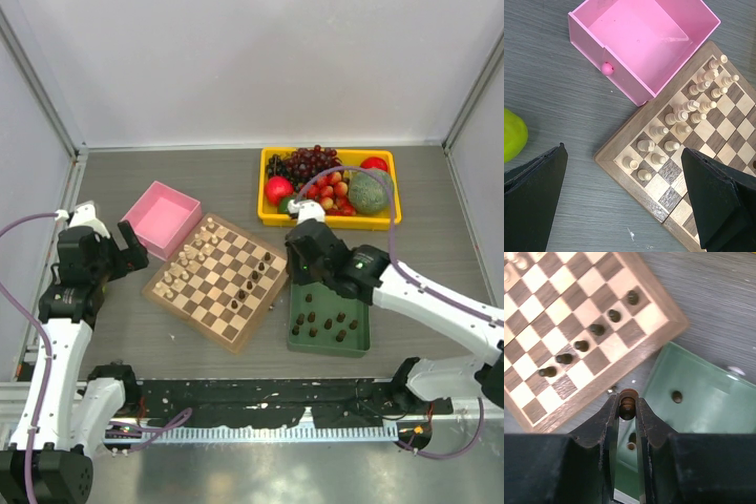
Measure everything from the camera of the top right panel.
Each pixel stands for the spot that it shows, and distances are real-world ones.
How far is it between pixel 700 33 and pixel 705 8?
0.04 meters

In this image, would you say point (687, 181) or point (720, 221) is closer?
point (720, 221)

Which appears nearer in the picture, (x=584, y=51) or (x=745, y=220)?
(x=745, y=220)

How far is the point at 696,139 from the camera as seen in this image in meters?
0.33

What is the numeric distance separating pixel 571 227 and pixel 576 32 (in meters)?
0.28

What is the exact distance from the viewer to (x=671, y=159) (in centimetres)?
31.9

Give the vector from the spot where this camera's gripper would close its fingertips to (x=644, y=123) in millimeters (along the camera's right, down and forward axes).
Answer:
(25, -23, 163)

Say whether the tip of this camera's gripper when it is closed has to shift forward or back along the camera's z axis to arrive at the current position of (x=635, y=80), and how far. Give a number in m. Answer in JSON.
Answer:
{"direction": "forward", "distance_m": 0.122}

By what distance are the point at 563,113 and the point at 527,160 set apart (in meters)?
0.08

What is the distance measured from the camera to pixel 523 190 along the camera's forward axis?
0.08m

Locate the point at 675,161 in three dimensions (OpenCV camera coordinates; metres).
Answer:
(0.071, 0.055, 0.320)

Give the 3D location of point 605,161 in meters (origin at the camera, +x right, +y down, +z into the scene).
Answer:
(-0.035, 0.050, 0.293)

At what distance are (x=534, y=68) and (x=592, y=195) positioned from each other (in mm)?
208

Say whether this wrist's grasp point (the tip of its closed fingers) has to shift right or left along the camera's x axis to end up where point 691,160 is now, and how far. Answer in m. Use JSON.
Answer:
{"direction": "right", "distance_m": 0.043}

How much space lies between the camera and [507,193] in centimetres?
7.2

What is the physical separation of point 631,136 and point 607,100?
0.07 meters

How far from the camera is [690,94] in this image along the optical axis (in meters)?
0.34

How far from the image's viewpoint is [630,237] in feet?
1.04

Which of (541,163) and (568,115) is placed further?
(568,115)

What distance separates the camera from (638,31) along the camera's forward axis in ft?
1.14

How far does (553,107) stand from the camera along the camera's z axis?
304mm

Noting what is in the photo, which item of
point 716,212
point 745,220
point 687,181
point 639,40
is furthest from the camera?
point 639,40

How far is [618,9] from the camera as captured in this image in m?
0.34

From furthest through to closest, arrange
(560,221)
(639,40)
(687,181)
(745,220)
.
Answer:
(639,40) → (560,221) → (687,181) → (745,220)

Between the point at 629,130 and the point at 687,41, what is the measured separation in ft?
0.66

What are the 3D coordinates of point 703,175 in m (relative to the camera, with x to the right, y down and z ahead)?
(0.040, 0.027, 0.112)

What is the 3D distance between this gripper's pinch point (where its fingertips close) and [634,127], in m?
0.16
